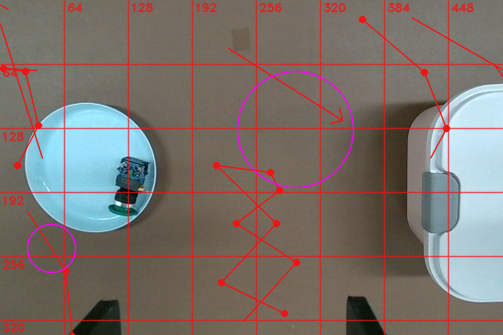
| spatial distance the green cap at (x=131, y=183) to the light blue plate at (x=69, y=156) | 0.109 meters |
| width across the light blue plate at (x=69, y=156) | 0.187 meters |
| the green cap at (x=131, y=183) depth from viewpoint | 0.523 meters |
